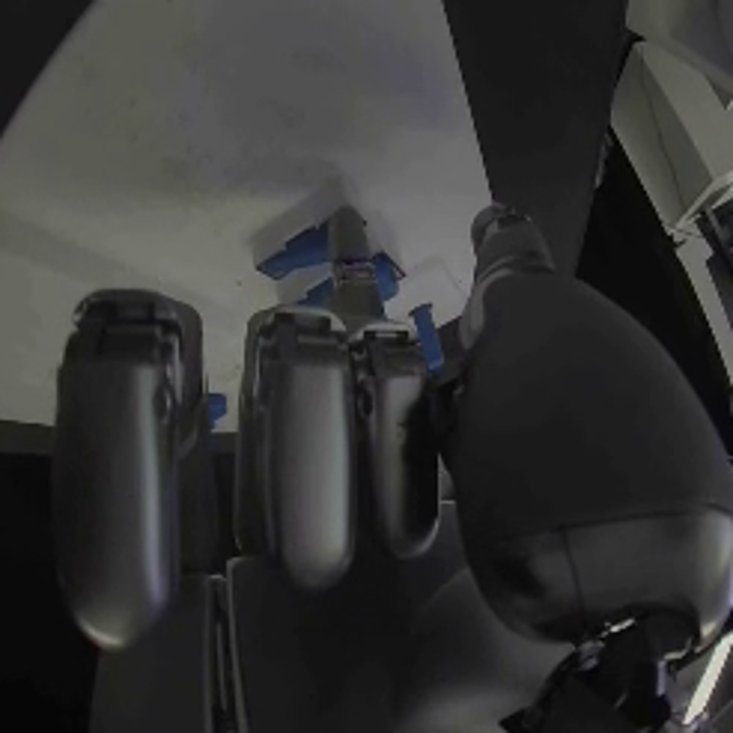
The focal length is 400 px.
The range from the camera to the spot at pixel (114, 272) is 171 mm.
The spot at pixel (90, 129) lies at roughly 109 mm from the camera.
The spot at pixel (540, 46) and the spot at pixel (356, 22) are 89 mm apart.
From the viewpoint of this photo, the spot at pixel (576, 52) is 147 mm away.
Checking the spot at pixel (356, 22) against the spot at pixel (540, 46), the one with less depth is the spot at pixel (356, 22).
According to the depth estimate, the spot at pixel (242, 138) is 137 mm from the camera.
